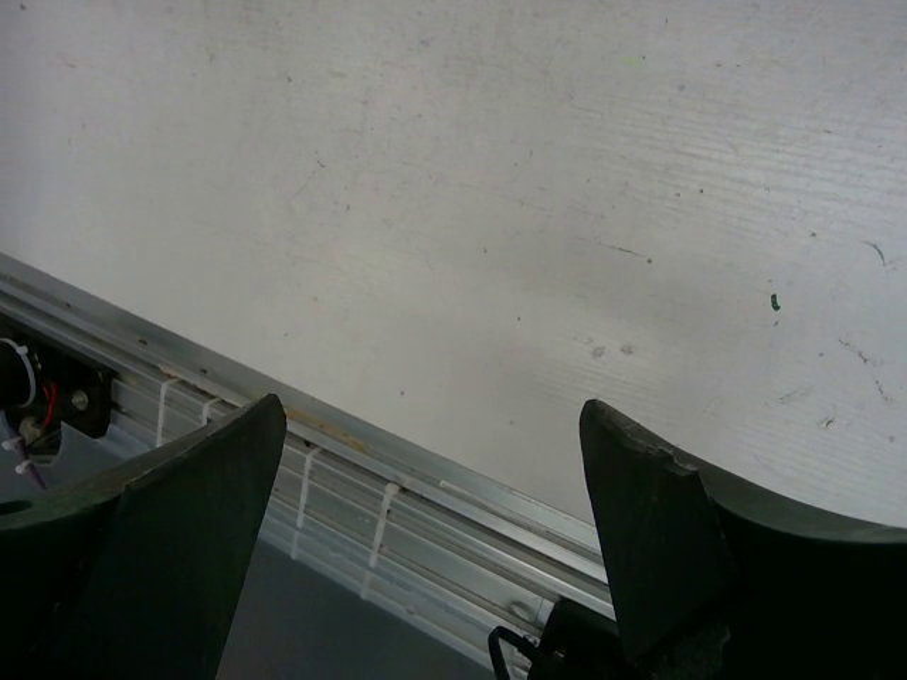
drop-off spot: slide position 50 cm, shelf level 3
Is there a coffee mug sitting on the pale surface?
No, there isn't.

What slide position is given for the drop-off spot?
50 cm

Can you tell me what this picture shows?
Two dark gripper fingers reach over the edge of a scuffed, pale tabletop bordered by metal rails, with white zip ties and some wiring below.

In which direction and by how much should the end effector translate sideways to align with the aluminium rail at [424, 495]?
Left: 0.014 metres.

